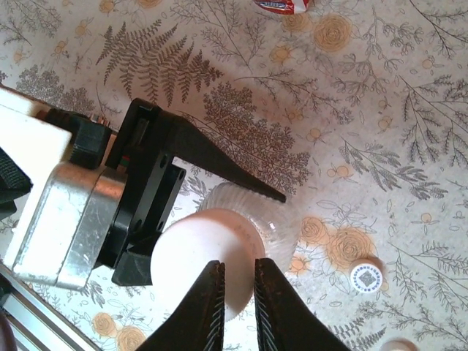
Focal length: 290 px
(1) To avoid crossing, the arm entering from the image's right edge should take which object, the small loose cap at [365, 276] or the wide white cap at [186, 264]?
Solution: the small loose cap
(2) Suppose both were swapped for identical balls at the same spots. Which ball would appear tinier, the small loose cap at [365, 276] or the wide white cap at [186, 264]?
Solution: the small loose cap
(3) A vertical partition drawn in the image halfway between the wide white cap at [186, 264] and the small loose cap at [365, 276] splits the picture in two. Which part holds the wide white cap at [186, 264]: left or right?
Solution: left
